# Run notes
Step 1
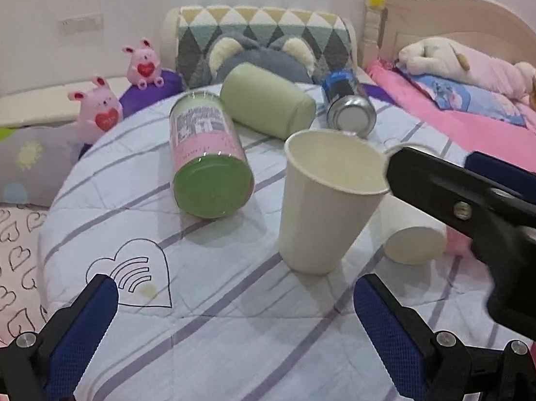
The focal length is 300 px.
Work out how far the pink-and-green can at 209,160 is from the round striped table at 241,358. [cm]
13.7
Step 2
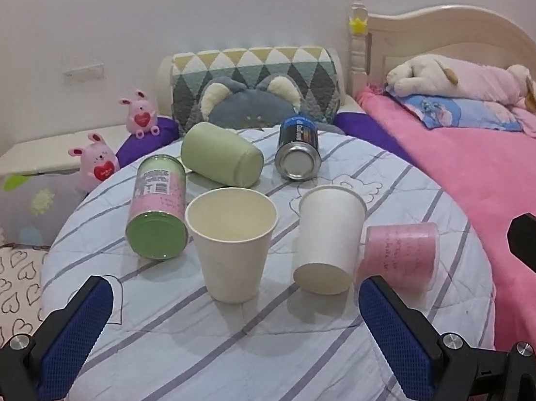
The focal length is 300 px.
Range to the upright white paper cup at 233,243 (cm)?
20.6
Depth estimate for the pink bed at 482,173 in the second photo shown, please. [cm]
63.1
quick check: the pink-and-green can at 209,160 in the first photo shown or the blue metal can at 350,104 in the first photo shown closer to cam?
pink-and-green can
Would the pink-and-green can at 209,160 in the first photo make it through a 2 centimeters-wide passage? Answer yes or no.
no
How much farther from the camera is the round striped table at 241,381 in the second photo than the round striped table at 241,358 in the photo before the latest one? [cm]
3.4
